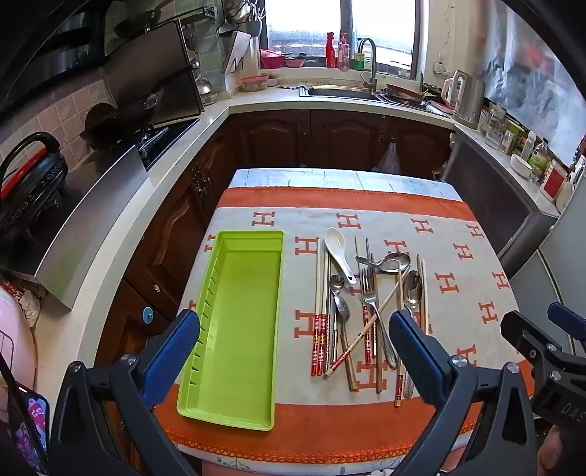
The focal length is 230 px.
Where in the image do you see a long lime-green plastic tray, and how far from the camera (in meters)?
(234, 330), 0.313 meters

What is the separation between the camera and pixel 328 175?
57.8 cm

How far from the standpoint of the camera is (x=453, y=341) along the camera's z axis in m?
0.276

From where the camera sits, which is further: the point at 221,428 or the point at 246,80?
the point at 246,80

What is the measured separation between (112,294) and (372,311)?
0.419m

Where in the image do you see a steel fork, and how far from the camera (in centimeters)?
(370, 297), 33.5 centimeters

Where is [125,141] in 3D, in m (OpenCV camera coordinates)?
(-0.550, -0.354, 0.533)

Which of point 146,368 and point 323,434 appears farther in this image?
point 323,434

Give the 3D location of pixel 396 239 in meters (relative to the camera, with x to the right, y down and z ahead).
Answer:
(0.211, -0.017, 0.420)

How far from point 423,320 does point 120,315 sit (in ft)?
1.713

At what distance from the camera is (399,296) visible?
330mm

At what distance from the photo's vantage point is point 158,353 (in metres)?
0.070

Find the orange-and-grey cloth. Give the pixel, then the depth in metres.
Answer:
(458, 264), 0.374 metres

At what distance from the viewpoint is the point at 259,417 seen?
9.02 inches

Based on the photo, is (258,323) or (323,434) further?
(258,323)

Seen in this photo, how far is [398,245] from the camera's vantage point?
411 millimetres

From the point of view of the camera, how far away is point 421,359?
0.228 ft

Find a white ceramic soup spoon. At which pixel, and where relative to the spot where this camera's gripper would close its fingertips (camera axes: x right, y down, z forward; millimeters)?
(339,253), offset (85, -26, 264)

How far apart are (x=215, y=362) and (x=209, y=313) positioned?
0.076 meters

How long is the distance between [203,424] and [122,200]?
42.8 cm

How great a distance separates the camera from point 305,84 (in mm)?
1115
